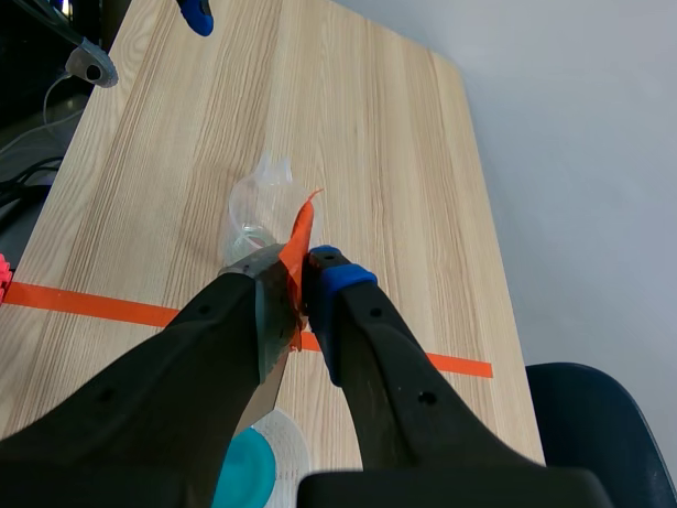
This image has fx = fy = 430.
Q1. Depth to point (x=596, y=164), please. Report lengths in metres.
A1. It's about 0.866 m away.

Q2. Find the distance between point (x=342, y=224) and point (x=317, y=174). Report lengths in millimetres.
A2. ~80 mm

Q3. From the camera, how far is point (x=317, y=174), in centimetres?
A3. Depth: 58.9 cm.

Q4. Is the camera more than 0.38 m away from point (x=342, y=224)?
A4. Yes

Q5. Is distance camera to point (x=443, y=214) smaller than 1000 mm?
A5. Yes

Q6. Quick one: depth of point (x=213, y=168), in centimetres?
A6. Maybe 51.7 cm.

